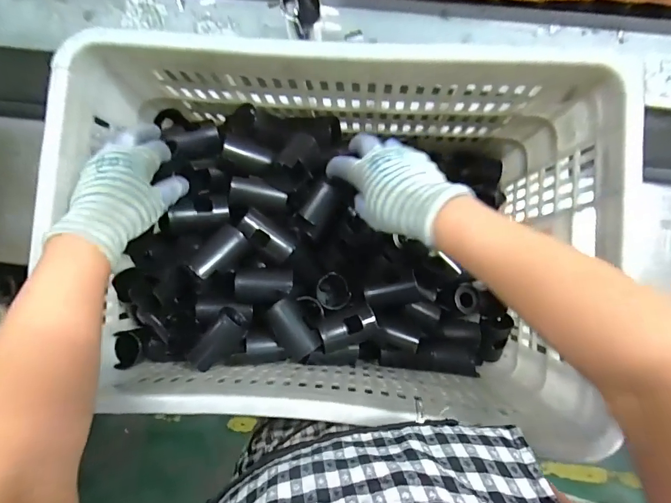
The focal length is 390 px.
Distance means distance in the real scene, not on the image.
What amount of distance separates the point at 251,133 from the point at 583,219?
0.380 meters

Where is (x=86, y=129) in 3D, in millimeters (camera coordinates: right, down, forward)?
(-251, -123, 396)

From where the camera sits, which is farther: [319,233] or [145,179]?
[319,233]

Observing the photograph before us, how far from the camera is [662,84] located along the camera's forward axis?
436mm

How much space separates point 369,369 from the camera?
0.492 metres

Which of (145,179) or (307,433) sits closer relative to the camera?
(145,179)

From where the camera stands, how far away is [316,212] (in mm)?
456

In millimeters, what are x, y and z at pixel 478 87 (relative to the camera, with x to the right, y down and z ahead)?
(143, -163, 392)

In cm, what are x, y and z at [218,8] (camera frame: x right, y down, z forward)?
(-14.2, -29.5, 47.8)

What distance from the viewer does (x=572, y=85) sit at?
366 mm

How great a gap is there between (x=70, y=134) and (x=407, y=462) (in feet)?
1.323

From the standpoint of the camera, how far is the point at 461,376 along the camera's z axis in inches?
20.04

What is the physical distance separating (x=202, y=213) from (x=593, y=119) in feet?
1.344

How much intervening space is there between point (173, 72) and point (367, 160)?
0.221 meters

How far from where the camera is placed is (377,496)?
211 millimetres

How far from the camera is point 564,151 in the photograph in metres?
0.433

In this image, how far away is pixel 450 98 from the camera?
1.376ft

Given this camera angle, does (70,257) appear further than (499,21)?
No

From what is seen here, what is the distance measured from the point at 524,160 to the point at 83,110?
51.8 centimetres

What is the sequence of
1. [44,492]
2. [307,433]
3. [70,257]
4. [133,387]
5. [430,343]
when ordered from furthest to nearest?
1. [430,343]
2. [307,433]
3. [133,387]
4. [70,257]
5. [44,492]

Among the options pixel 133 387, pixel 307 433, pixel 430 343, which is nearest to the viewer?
pixel 133 387

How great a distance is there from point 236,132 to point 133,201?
0.166 m

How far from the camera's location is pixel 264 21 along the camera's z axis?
0.474 metres
